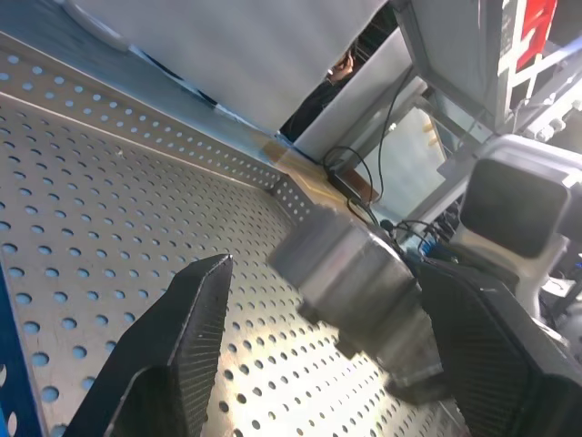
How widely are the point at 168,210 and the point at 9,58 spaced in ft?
0.476

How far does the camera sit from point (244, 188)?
0.465 m

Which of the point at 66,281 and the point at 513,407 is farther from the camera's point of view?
the point at 66,281

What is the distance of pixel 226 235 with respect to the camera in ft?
1.103

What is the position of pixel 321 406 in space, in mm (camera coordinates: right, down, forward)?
(22, 130, 251)

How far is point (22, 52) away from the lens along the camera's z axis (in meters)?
0.238

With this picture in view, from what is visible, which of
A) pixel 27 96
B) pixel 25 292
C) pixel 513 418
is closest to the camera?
pixel 513 418

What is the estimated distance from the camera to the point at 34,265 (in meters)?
0.172

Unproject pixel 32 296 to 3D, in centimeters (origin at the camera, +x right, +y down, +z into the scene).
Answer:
(-11.7, 3.3, 16.0)

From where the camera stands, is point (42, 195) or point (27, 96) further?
point (27, 96)

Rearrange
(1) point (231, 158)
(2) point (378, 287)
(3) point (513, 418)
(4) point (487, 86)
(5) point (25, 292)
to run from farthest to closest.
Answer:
(4) point (487, 86) → (1) point (231, 158) → (5) point (25, 292) → (2) point (378, 287) → (3) point (513, 418)

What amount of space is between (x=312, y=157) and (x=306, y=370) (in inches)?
34.03

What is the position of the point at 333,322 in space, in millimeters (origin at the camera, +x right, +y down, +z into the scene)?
(15, 35, 125)

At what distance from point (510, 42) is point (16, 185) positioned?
0.766 m

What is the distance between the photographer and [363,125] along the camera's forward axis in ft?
3.484

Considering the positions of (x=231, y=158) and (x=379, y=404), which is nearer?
(x=379, y=404)

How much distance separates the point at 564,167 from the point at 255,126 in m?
0.749

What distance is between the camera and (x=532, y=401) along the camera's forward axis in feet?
0.203

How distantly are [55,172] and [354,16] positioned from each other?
0.734m

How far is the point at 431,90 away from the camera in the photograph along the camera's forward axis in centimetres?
100.1

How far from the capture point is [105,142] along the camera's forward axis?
0.977ft

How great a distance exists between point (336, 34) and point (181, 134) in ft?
1.855

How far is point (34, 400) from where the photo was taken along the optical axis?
0.130 meters
